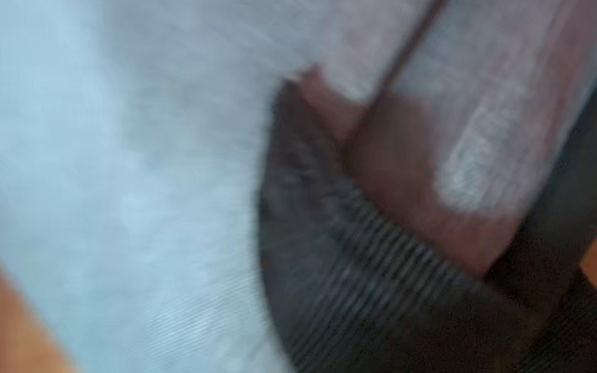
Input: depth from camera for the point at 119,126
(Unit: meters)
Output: 0.117
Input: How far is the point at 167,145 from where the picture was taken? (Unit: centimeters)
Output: 10.9
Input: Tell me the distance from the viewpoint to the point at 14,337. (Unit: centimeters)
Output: 31.4
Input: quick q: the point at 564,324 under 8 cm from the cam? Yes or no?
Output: no
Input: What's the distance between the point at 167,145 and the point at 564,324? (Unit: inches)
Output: 4.7
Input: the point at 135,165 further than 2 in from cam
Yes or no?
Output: yes
